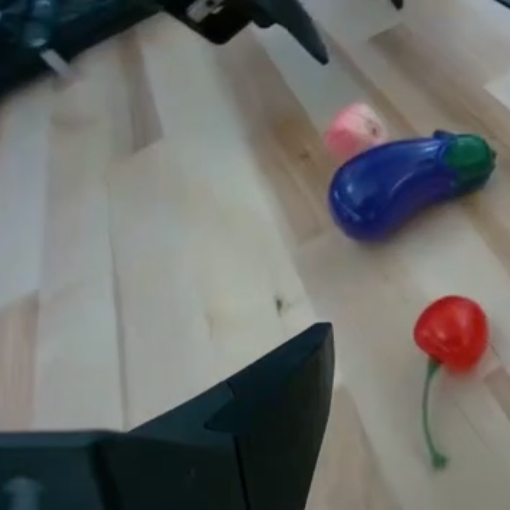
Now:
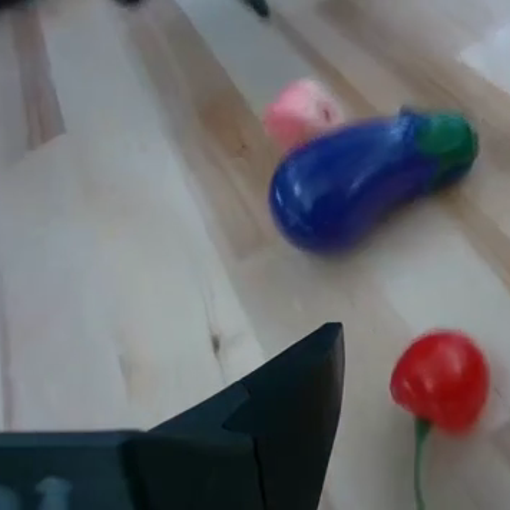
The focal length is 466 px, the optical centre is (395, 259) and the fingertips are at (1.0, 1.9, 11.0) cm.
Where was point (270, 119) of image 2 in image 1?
[329, 134]
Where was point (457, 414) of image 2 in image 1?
[461, 357]
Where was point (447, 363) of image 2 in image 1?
[455, 319]
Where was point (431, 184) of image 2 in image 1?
[455, 190]
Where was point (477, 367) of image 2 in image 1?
[479, 324]
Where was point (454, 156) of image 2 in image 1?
[475, 170]
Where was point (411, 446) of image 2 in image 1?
[424, 377]
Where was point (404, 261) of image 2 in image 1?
[429, 249]
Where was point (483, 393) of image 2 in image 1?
[482, 343]
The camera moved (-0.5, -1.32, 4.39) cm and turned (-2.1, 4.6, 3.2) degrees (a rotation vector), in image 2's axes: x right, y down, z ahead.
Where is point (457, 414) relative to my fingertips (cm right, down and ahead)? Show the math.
Same point in image 1: (461, 357)
Lens distortion: small
Corrected for the turn = (461, 357) rotated by (2.1, -4.6, -3.2) degrees = (428, 336)
Disparity in y = 336 - 414 = -78 px
Pixels from centre = 336 - 259 = 77 px
Depth = (focal length * move down - pixels from centre * move ahead) / disparity = (466 * (-1.32) - 77 * 4.39) / (-78) = (-615.12 - 338.03) / (-78) = -953.15 / (-78) = 12.2 cm
Right of the camera = (x - centre x) * depth / focal length = (457 - 395) * 12.2 / 466 = 1.6 cm
Down from the camera = (y - centre y) * depth / focal length = (414 - 259) * 12.2 / 466 = 4.1 cm
Offset = (right, down, depth) - fingertips = (1.6, 4.1, 12.2) - (1.0, 1.9, 11.0) = (0.6, 2.2, 1.2) cm
Would closing now pinch that exact spot? no
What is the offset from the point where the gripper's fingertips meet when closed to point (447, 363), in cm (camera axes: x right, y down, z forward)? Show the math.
Same point in image 1: (455, 319)
Lens distortion: small
Corrected for the turn = (455, 319) rotated by (2.1, -4.6, -3.2) degrees = (420, 299)
Disparity in y = 299 - 363 = -64 px
Pixels from centre = 299 - 259 = 40 px
Depth = (focal length * move down - pixels from centre * move ahead) / disparity = (466 * (-1.32) - 40 * 4.39) / (-64) = (-615.12 - 175.6) / (-64) = -790.72 / (-64) = 12.4 cm
Right of the camera = (x - centre x) * depth / focal length = (447 - 395) * 12.4 / 466 = 1.4 cm
Down from the camera = (y - centre y) * depth / focal length = (363 - 259) * 12.4 / 466 = 2.8 cm
Offset = (right, down, depth) - fingertips = (1.4, 2.8, 12.4) - (1.0, 1.9, 11.0) = (0.4, 0.9, 1.4) cm
Would closing now pinch that exact spot? maybe
